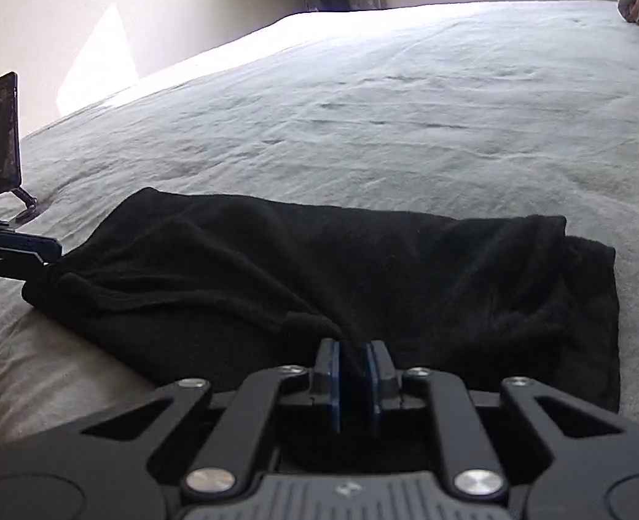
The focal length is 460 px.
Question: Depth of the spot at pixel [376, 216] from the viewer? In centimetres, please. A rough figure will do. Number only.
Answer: 23

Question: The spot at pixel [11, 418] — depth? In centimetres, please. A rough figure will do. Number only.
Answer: 21

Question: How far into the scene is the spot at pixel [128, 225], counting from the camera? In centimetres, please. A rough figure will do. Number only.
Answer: 33

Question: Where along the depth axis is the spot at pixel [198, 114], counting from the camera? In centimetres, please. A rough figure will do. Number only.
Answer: 70

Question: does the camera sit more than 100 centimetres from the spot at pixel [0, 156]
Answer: No

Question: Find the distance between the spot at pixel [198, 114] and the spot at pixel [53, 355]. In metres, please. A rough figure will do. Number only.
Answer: 0.54

